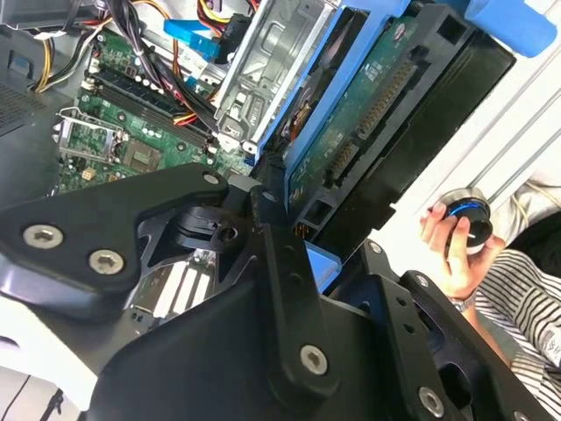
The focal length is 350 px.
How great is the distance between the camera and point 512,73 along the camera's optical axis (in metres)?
0.39

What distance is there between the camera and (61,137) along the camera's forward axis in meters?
0.39

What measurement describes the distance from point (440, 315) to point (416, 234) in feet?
1.39

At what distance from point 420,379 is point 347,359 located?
0.58 inches

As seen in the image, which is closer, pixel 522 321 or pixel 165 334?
pixel 165 334

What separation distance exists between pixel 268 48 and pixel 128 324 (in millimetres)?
222

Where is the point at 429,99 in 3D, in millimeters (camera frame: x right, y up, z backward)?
(41, 30, -94)

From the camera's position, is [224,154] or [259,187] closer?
[259,187]

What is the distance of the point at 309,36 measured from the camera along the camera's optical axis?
235 millimetres

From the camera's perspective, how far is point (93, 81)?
0.37 meters

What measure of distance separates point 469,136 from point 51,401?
151.7cm

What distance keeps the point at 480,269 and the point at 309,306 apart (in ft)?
1.58

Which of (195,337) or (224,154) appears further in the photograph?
(224,154)

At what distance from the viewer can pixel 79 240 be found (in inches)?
2.59

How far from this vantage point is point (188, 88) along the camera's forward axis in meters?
0.33

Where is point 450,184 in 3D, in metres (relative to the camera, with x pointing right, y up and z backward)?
(0.228, 0.032, -0.460)

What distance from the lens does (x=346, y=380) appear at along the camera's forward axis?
0.07m

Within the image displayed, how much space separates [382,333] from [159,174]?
0.235 feet

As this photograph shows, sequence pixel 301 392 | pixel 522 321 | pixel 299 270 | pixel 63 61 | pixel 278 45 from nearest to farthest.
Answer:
1. pixel 301 392
2. pixel 299 270
3. pixel 278 45
4. pixel 63 61
5. pixel 522 321

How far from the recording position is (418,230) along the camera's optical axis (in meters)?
0.49

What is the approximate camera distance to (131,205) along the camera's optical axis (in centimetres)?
8.1

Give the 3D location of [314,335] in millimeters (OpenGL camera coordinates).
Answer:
(7, -24, -67)

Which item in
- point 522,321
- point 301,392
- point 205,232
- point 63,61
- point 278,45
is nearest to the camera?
point 301,392
